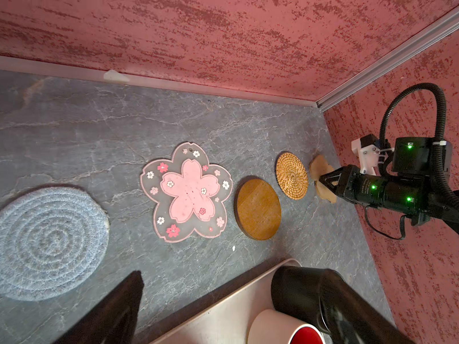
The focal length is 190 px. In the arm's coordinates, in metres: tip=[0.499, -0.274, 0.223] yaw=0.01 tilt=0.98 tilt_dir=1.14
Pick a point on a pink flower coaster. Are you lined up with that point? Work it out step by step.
Pink flower coaster: pixel (188, 185)
Going straight down, the gripper lands at: (148, 264)
Offset right in the image ≈ 0.044 m
Offset up in the image ≈ 0.109 m
Image right, in the arm's axes = (cos(yaw), sin(yaw)) = (cos(0.01), sin(0.01)) = (1.000, 0.010)
Image up, in the arm's axes = (-sin(yaw), cos(yaw)) = (-0.010, 1.000)
Move = offset right * image right + offset up * image up = 0.044 * (1.000, 0.010) + 0.109 * (-0.010, 1.000) = (0.043, 0.109) m
New position = tip + move = (0.499, -0.274) + (0.043, 0.109) = (0.542, -0.165) m
Distance to move = sqrt(0.043^2 + 0.109^2) = 0.117 m
Lined up (within 0.02 m)? 0.117 >= 0.02, so no
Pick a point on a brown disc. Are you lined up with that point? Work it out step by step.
Brown disc: pixel (257, 205)
Going straight down, the gripper lands at: (148, 264)
Offset right in the image ≈ 0.179 m
Offset up in the image ≈ 0.091 m
Image right, in the arm's axes = (cos(yaw), sin(yaw)) = (cos(0.01), sin(0.01)) = (1.000, 0.010)
Image up, in the arm's axes = (-sin(yaw), cos(yaw)) = (-0.010, 1.000)
Move = offset right * image right + offset up * image up = 0.179 * (1.000, 0.010) + 0.091 * (-0.010, 1.000) = (0.178, 0.093) m
New position = tip + move = (0.499, -0.274) + (0.178, 0.093) = (0.677, -0.181) m
Distance to move = sqrt(0.178^2 + 0.093^2) = 0.201 m
Lined up (within 0.02 m)? 0.201 >= 0.02, so no
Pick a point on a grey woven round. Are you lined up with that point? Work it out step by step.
Grey woven round: pixel (42, 247)
Going straight down, the gripper lands at: (148, 264)
Offset right in the image ≈ -0.111 m
Offset up in the image ≈ 0.018 m
Image right, in the arm's axes = (cos(yaw), sin(yaw)) = (cos(0.01), sin(0.01)) = (1.000, 0.010)
Image up, in the arm's axes = (-sin(yaw), cos(yaw)) = (-0.010, 1.000)
Move = offset right * image right + offset up * image up = -0.111 * (1.000, 0.010) + 0.018 * (-0.010, 1.000) = (-0.111, 0.017) m
New position = tip + move = (0.499, -0.274) + (-0.111, 0.017) = (0.388, -0.257) m
Distance to move = sqrt((-0.111)^2 + 0.017^2) = 0.112 m
Lined up (within 0.02 m)? 0.112 >= 0.02, so no
